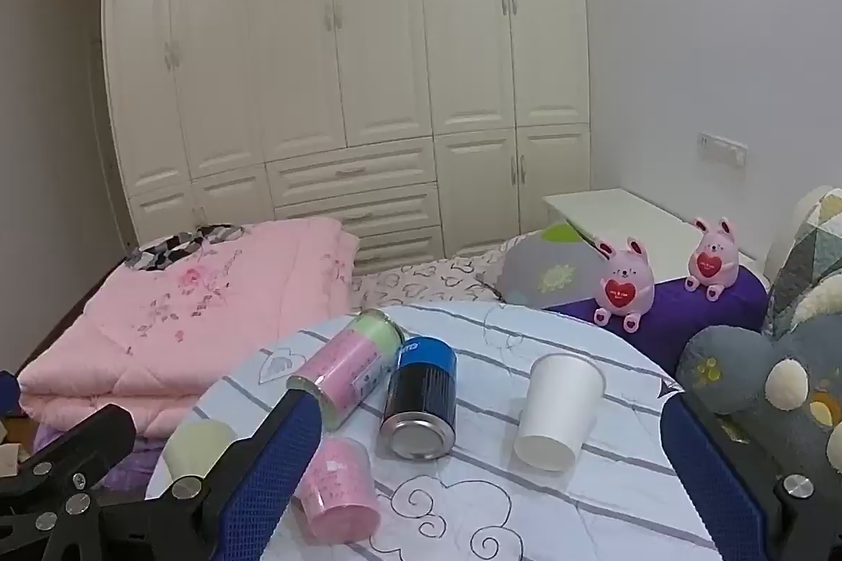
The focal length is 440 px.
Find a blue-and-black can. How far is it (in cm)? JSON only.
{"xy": [417, 428], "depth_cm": 34.5}
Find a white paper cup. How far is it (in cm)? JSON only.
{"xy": [565, 390], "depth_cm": 35.7}
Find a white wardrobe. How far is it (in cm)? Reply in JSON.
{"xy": [346, 15], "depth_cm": 162.2}
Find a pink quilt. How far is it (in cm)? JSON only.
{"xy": [151, 341], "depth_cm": 80.5}
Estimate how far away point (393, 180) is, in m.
1.995
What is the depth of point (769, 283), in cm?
87.5
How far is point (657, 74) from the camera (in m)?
1.487
